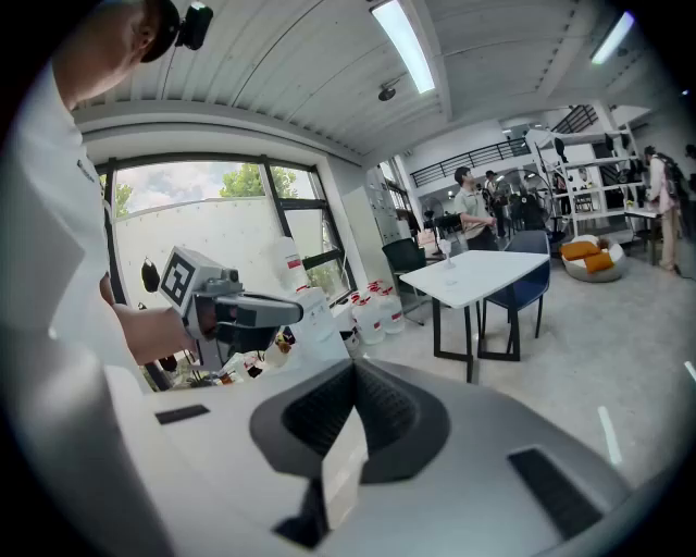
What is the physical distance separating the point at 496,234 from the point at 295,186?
452.5 cm

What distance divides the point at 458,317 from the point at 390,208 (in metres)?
2.057

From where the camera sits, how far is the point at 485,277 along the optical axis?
0.664m

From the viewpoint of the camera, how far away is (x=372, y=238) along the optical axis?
2296 mm

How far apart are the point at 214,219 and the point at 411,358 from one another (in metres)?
2.293

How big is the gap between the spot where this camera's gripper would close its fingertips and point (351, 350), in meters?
1.695

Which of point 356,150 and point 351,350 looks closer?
point 351,350

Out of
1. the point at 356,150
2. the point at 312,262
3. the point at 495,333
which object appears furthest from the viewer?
the point at 356,150

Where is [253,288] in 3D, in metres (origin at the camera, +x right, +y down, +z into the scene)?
(-1.030, 0.121, 1.518)

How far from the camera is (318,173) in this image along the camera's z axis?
2.380 metres

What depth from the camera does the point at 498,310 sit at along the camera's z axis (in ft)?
4.620

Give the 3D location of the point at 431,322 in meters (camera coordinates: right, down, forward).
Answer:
(0.874, 0.523, 1.750)

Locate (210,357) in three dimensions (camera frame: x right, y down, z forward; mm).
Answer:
(-196, 109, 166)

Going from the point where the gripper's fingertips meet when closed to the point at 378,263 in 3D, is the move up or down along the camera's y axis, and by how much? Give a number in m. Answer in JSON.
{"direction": "up", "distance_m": 0.246}

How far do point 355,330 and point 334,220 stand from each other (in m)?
1.695

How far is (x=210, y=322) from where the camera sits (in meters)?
0.167

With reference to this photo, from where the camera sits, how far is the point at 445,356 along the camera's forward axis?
1.183m

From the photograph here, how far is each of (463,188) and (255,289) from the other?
2.576 meters

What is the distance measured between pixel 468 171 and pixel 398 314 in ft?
6.147

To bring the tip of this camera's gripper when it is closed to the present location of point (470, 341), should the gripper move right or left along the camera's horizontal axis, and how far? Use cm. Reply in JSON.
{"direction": "right", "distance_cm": 64.3}

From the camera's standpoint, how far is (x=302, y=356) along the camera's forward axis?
138.2 cm

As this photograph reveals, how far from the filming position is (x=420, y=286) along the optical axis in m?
0.877

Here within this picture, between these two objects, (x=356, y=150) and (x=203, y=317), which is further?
(x=356, y=150)

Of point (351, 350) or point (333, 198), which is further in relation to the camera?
point (333, 198)

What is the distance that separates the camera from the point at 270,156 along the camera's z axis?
5.608 feet

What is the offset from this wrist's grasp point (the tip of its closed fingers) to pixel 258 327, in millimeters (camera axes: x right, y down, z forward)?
(-122, 15, 89)

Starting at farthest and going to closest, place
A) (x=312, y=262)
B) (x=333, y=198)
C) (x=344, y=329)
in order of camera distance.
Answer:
(x=333, y=198) → (x=312, y=262) → (x=344, y=329)
